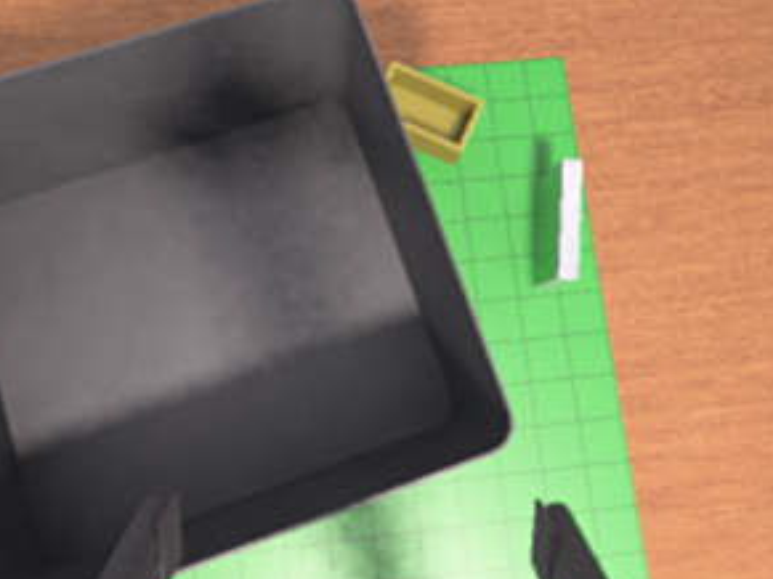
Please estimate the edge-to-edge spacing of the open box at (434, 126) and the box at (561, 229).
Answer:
Approximately 7.2 cm.
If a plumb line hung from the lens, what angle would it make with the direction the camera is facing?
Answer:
Approximately 9°.
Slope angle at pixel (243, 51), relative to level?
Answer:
Approximately 90°.
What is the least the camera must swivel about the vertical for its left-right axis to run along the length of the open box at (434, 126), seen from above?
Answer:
Approximately 24°.
